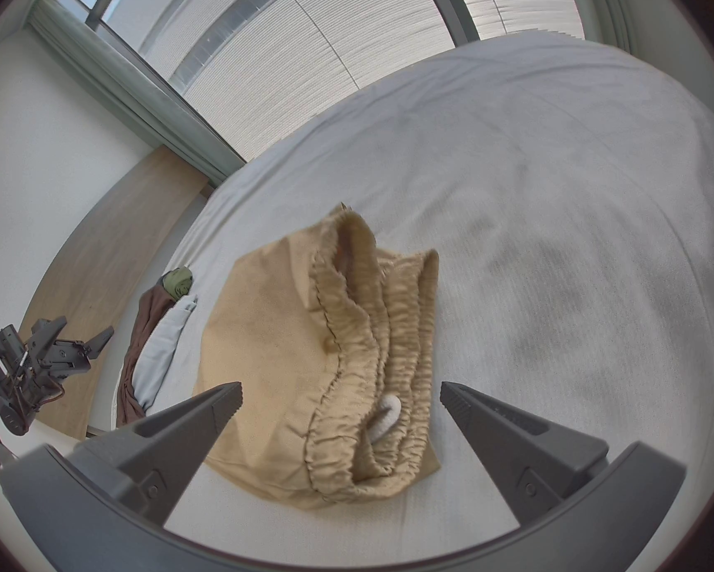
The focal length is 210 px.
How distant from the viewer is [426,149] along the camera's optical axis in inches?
9.20

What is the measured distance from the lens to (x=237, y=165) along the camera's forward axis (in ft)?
3.448

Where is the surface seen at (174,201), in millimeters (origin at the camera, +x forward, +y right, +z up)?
(881, -993, 459)

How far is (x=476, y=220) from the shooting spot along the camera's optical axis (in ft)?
0.495

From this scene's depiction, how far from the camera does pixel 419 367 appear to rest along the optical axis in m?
0.115

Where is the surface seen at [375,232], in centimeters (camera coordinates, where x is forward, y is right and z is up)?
(20.3, 1.8, 5.1)

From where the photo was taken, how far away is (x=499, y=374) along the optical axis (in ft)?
0.329

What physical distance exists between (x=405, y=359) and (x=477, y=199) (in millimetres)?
141

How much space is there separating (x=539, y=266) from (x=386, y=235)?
124mm

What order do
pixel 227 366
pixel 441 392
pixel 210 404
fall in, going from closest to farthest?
1. pixel 210 404
2. pixel 441 392
3. pixel 227 366

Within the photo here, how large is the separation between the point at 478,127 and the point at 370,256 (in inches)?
9.60

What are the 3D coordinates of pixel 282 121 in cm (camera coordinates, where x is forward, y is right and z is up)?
(93.6, -39.1, 88.7)

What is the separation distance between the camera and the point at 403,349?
0.384 ft

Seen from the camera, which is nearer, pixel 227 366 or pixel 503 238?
pixel 503 238

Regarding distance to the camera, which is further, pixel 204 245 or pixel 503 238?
pixel 204 245

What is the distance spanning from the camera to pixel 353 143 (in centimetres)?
35.8

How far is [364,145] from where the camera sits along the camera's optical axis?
0.326 meters

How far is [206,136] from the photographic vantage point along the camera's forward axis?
0.855m

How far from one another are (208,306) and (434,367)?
0.376 m

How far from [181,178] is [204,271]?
3.297 feet

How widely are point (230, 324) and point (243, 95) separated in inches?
49.80

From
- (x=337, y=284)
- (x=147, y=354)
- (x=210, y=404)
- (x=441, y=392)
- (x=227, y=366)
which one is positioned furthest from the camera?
(x=147, y=354)

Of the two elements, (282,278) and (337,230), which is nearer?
(337,230)
